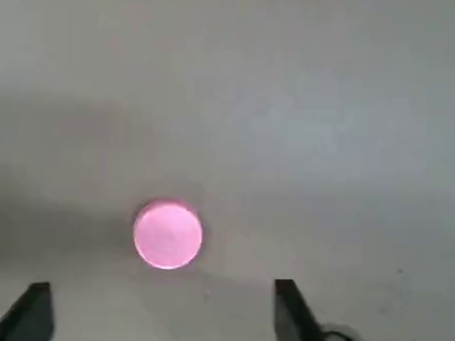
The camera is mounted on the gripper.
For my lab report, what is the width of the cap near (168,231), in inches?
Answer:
Looks like 1.6 inches.
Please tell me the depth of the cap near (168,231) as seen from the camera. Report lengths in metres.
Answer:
0.229 metres.
